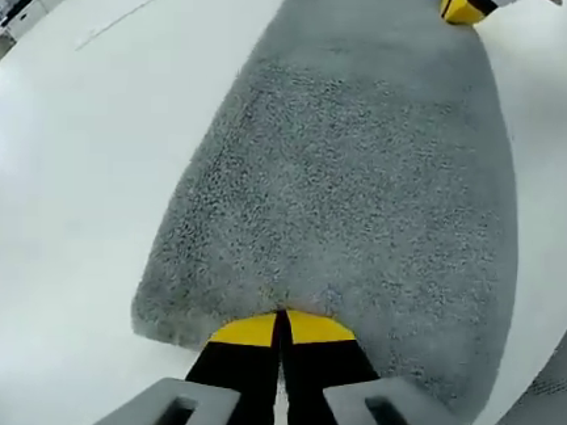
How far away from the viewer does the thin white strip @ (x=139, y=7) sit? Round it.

Close to 28 centimeters.

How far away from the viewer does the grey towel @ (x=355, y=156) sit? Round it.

Close to 14 centimeters.

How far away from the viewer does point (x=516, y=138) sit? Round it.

Close to 14 centimeters.

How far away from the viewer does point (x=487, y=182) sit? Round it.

Close to 12 centimeters.

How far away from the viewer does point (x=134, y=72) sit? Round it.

Close to 21 centimeters.

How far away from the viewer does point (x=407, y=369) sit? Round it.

Close to 10 centimeters.

